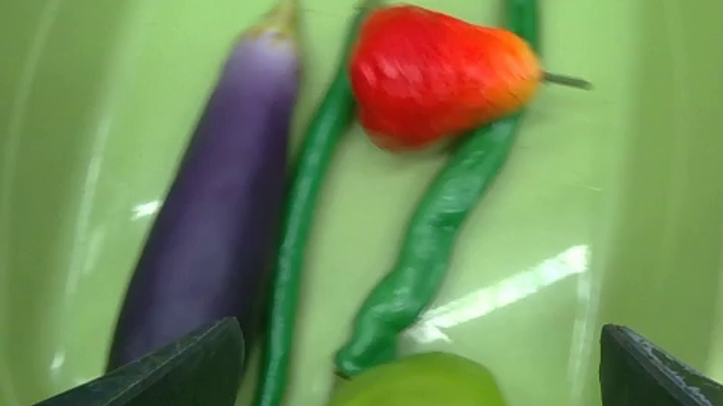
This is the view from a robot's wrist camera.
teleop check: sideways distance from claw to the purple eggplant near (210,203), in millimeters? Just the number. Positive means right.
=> -85
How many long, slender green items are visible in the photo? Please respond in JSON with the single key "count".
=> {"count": 2}
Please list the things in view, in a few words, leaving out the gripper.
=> Purple eggplant, long green pods, red pepper-like item, rounded green item, green container
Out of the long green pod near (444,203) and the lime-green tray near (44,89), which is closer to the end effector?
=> long green pod
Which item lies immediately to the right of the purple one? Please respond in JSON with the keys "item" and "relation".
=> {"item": "long green pod", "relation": "immediately to the right of the purple eggplant"}
